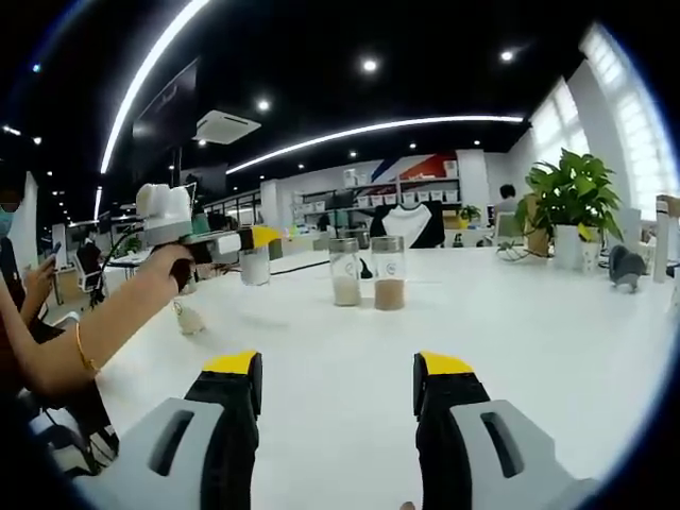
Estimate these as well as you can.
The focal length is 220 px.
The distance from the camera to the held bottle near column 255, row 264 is 1.0 ft.
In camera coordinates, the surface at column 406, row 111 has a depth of 10.9 ft.
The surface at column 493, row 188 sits 13.2 ft from the camera.
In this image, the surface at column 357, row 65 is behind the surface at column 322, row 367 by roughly 6.1 ft.
